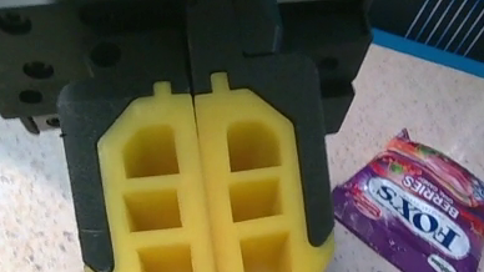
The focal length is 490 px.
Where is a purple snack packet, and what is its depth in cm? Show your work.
Pixel: (424, 213)
Endpoints: (364, 166), (480, 256)
Size in the image = sqrt((480 - 364)**2 + (256 - 166)**2) = 147 px
True size ~ 12.0 cm
Depth = focal length * true size / size in the image = 490 * 12.0 / 147 = 40.0 cm
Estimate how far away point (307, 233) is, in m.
0.100
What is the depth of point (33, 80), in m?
0.115
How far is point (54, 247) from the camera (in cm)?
29.4
